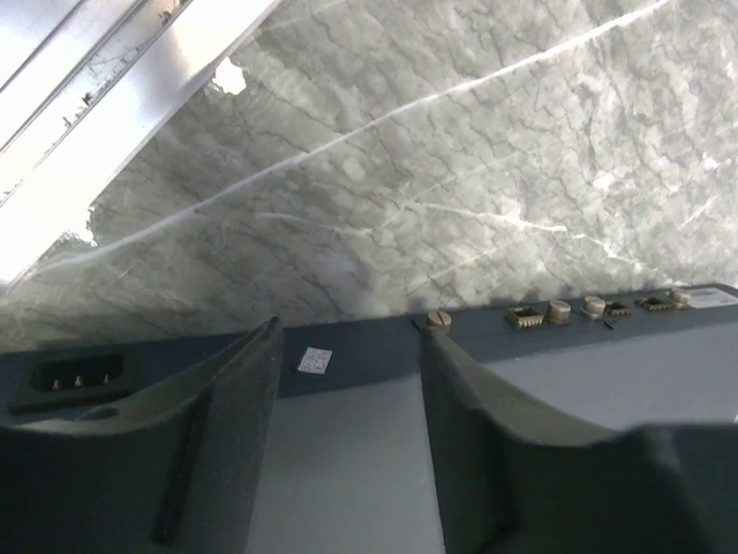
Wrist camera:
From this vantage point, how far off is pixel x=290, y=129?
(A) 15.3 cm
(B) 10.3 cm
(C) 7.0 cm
A
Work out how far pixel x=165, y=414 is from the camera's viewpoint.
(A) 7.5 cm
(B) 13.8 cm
A
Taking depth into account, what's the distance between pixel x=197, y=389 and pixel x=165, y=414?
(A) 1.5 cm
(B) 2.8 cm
A
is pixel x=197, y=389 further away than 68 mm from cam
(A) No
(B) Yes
B
